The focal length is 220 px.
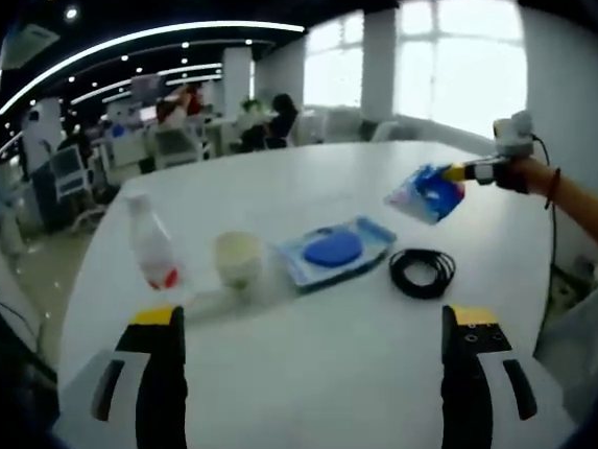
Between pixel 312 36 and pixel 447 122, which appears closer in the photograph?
pixel 447 122

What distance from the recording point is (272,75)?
482.6 cm

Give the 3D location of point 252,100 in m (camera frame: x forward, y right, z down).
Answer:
(2.915, -0.731, -1.843)

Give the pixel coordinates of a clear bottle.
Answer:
[152, 249]

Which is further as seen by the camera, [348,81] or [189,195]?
[348,81]

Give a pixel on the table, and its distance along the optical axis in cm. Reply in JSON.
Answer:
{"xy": [313, 387], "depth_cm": 18.4}

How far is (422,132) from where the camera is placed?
87.13 inches

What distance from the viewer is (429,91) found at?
192.3cm

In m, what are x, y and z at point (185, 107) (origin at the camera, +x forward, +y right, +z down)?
(1.621, -1.055, -1.046)

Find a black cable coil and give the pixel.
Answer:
(422, 273)

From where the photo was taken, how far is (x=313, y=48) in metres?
3.342

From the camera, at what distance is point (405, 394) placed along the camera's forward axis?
0.536 feet

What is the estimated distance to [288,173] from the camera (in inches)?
29.06

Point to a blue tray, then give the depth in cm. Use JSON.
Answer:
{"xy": [338, 252], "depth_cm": 36.4}

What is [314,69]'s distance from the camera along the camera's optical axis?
3537 mm

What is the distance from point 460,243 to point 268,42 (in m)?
5.765

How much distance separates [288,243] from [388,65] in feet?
9.904

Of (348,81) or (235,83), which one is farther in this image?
(235,83)

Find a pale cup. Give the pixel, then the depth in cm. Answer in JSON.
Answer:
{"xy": [240, 258], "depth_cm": 25.5}

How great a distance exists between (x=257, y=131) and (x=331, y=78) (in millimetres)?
1861

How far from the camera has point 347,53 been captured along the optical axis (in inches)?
108.93

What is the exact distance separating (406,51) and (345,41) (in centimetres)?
126.2
